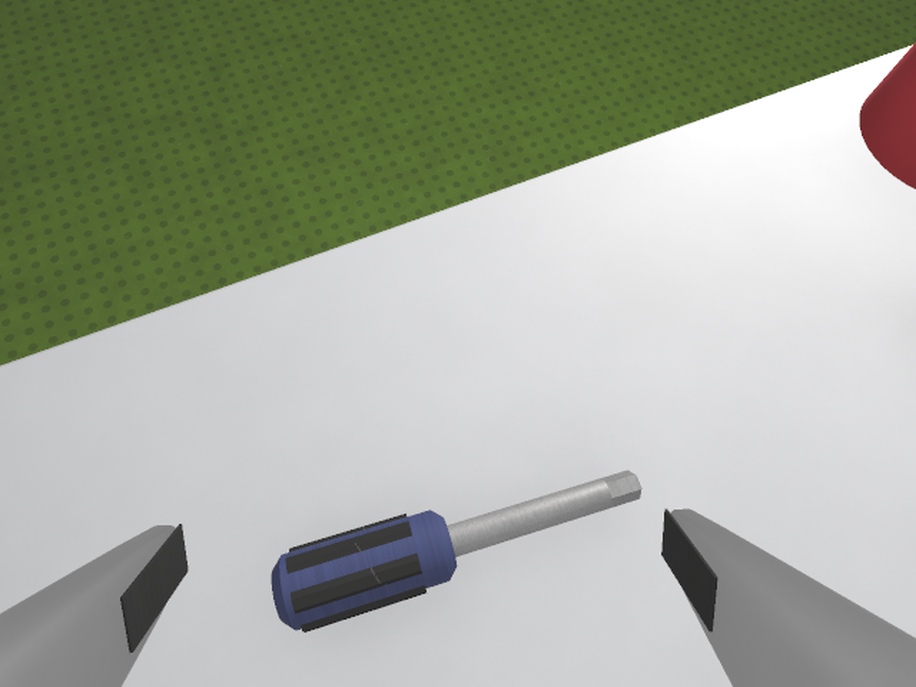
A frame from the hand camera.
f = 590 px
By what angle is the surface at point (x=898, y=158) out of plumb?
0°.
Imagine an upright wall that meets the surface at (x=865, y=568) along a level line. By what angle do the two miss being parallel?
90°.
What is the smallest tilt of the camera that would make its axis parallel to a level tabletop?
66°.
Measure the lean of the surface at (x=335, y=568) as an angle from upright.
83°.
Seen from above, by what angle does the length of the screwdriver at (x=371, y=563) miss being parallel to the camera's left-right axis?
17°.
